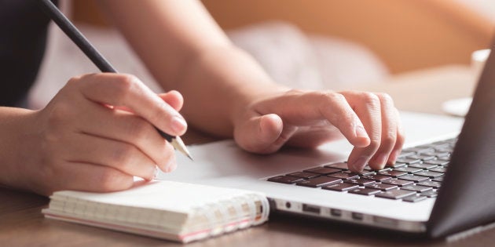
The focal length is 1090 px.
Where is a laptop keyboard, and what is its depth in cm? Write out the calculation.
Location: (386, 180)
Opposite edges: (269, 180), (448, 166)
Size in the image = √((448 − 269)² + (180 − 166)²) = 180 px
Actual size ≈ 12.5 cm
Distance = focal length × actual size ÷ size in the image = 1090 × 12.5 ÷ 180 = 75.7 cm
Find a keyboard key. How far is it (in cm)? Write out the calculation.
Location: (318, 181)
Opposite edges: (295, 183), (341, 179)
Size in the image = √((341 − 295)² + (183 − 179)²) = 46 px
Actual size ≈ 3.1 cm
Distance = focal length × actual size ÷ size in the image = 1090 × 3.1 ÷ 46 = 73.5 cm
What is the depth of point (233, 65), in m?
1.035
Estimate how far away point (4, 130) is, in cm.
77.5
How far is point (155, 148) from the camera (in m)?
0.724
